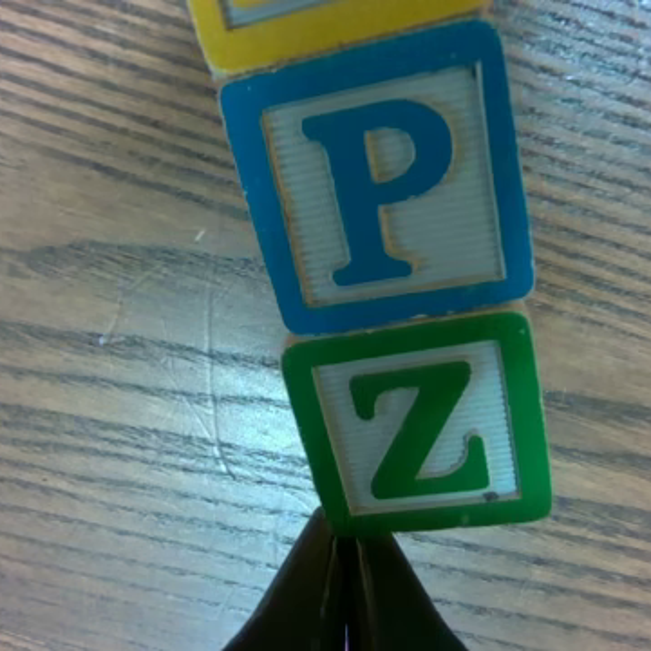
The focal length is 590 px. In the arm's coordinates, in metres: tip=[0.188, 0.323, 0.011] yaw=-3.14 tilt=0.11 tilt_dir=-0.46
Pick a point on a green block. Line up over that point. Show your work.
Green block: pixel (415, 396)
Where the gripper would land: (353, 466)
Offset right in the image ≈ 0.010 m
Offset up in the image ≈ 0.032 m
Image right, in the arm's axes = (cos(yaw), sin(yaw)) = (cos(-3.14), sin(-3.14)) = (-1.000, -0.002)
Image up, in the arm's axes = (-sin(yaw), cos(yaw)) = (0.002, -1.000)
Move = offset right · image right + offset up · image up = 0.010 · (-1.000, -0.002) + 0.032 · (0.002, -1.000) = (-0.010, -0.032) m
New position = tip + move = (0.188, 0.323) + (-0.010, -0.032) = (0.178, 0.291) m
Length of the move = √((-0.010)² + (-0.032)²) = 0.034 m
Lined up to begin with (within 0.02 m)? 0.034 ≥ 0.02, so no
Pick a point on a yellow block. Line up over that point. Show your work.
Yellow block: pixel (259, 35)
Where the gripper would land: (353, 466)
Offset right in the image ≈ -0.008 m
Offset up in the image ≈ 0.073 m
Image right, in the arm's axes = (cos(yaw), sin(yaw)) = (cos(-3.14), sin(-3.14)) = (-1.000, -0.002)
Image up, in the arm's axes = (-sin(yaw), cos(yaw)) = (0.002, -1.000)
Move = offset right · image right + offset up · image up = -0.008 · (-1.000, -0.002) + 0.073 · (0.002, -1.000) = (0.008, -0.073) m
New position = tip + move = (0.188, 0.323) + (0.008, -0.073) = (0.196, 0.250) m
Length of the move = √(0.008² + (-0.073)²) = 0.073 m
Lined up to begin with (within 0.02 m)? 0.073 ≥ 0.02, so no
